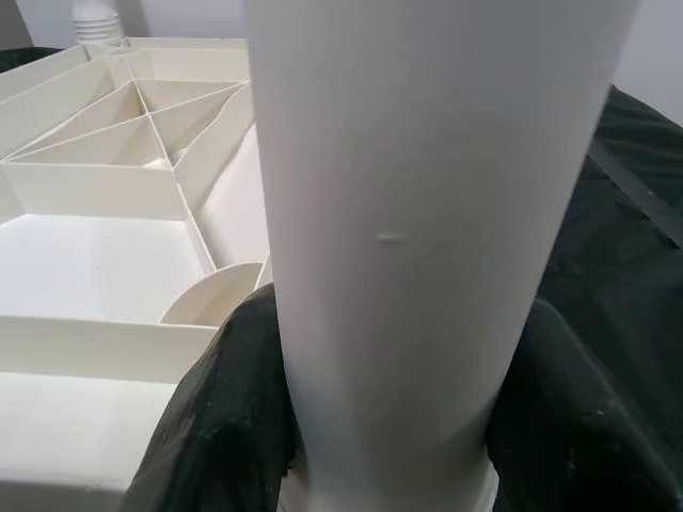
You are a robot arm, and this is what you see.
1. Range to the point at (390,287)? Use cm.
5 centimeters
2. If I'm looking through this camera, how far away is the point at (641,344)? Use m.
0.20 meters
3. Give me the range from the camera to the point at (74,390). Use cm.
17 centimeters
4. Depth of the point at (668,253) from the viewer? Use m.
0.27 meters
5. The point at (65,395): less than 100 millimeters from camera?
no
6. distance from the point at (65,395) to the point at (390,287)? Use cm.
17 centimeters
